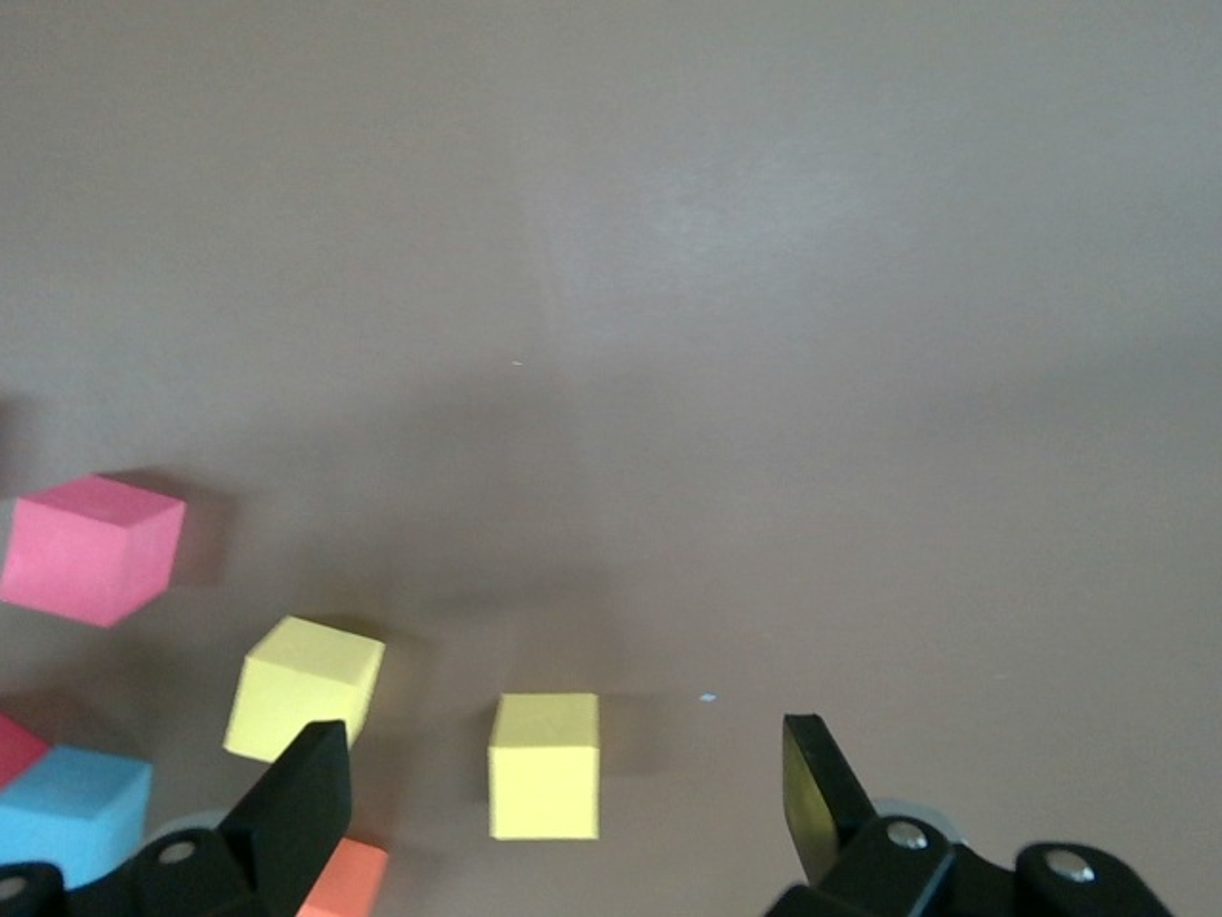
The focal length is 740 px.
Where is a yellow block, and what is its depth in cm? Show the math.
Pixel: (545, 767)
Endpoints: (544, 694), (544, 839)
Size in pixels = 839 - 694 = 145 px
True size ~ 8.4 cm
Depth = focal length * true size / size in pixels = 740 * 8.4 / 145 = 42.9 cm
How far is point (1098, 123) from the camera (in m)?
0.422
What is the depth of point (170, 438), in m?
0.442
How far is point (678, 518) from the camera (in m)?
0.461
